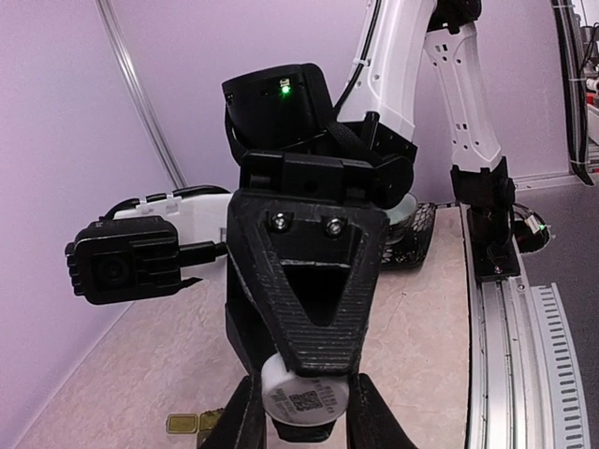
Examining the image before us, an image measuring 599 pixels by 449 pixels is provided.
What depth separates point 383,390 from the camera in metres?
0.340

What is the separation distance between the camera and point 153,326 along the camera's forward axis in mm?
601

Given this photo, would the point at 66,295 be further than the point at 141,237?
Yes

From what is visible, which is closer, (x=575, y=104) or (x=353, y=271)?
(x=353, y=271)

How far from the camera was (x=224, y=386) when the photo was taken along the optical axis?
0.419m

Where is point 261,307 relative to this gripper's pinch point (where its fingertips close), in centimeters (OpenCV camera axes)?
(-1.3, -2.6, 0.3)

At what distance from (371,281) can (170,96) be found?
0.869 meters

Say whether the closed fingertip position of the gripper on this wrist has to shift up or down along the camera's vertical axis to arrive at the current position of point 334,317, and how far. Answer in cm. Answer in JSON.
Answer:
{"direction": "up", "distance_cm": 2.4}

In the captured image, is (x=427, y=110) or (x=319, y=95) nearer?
(x=319, y=95)

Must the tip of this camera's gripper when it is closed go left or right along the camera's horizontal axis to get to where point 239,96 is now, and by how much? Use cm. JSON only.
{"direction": "left", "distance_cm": 4.1}

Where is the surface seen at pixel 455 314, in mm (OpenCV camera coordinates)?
(205, 119, 396)

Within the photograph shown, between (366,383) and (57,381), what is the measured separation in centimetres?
75.5

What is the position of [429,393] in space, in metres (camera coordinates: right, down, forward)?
(0.142, 0.186, 0.314)

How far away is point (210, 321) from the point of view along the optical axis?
1.848 feet

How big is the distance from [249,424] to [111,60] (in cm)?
97.7

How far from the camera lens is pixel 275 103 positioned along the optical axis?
20.2 cm

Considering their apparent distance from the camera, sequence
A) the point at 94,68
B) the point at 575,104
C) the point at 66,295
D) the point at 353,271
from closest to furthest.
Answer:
the point at 353,271
the point at 575,104
the point at 66,295
the point at 94,68

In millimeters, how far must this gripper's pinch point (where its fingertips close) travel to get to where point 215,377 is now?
406

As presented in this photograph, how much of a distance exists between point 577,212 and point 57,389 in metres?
1.084

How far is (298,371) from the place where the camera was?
78mm

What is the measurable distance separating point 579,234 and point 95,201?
3.244ft

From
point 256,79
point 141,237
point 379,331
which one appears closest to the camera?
point 141,237

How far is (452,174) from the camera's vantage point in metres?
0.436

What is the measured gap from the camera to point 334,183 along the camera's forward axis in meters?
0.142

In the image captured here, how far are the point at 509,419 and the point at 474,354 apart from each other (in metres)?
0.098

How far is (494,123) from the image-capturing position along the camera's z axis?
1.877 ft

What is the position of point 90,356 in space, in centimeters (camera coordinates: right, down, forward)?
(-44.8, 28.1, 56.8)
